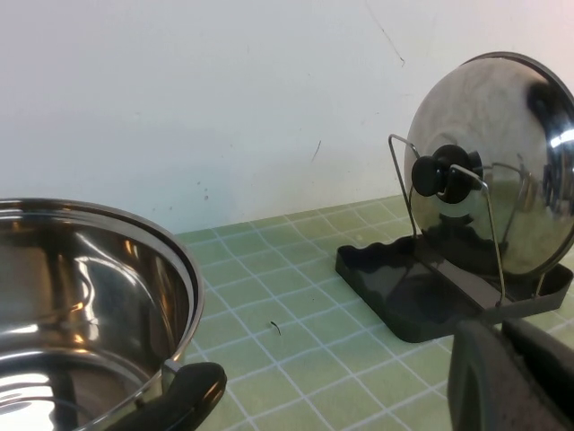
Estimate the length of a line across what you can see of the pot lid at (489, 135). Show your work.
Physical span ≈ 20.5 cm
Edge pixels: (489, 54), (489, 276)
Span in pixels = 276 − 54 = 222 px
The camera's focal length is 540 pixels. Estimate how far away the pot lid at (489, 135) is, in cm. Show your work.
Depth = focal length × physical span ÷ span in pixels = 540 × 20.5 ÷ 222 = 49.9 cm
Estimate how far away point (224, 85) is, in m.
0.576
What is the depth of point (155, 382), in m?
0.239
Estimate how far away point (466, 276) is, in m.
0.595
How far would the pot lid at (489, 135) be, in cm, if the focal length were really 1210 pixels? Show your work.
Depth = focal length × physical span ÷ span in pixels = 1210 × 20.5 ÷ 222 = 111.7 cm
